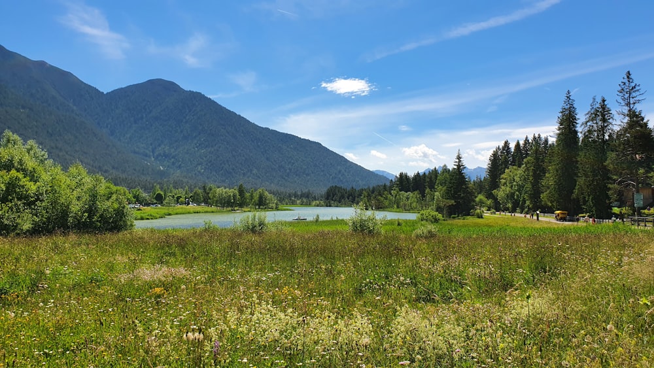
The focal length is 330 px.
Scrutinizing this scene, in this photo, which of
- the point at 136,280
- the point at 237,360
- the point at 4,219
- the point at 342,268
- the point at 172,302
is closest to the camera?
the point at 237,360

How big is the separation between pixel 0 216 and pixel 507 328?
2263cm

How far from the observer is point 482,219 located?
53.6 m

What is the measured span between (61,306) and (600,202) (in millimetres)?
60640

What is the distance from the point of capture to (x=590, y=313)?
570cm

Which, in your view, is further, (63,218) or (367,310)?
(63,218)

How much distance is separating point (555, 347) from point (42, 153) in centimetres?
4378

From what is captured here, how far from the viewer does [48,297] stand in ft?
24.6

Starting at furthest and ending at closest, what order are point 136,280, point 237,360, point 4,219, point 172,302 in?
point 4,219, point 136,280, point 172,302, point 237,360

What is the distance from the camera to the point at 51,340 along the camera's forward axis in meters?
5.06

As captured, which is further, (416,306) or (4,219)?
(4,219)

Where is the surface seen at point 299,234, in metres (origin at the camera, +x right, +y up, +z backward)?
(-1.65, -3.11, -19.88)

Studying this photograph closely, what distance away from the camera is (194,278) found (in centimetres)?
920

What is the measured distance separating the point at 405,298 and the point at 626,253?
339 inches

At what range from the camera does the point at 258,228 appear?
2362 centimetres

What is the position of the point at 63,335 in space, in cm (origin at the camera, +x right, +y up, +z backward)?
(-420, -242, -520)

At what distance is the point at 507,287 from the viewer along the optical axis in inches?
350

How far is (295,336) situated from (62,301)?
18.5ft

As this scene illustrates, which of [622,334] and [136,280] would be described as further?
[136,280]

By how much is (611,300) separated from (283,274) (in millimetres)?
7724

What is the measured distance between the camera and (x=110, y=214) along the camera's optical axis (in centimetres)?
2069

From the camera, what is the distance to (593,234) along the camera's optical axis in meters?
18.1

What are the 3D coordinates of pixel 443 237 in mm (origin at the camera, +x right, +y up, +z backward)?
(6648, -3071, -18672)
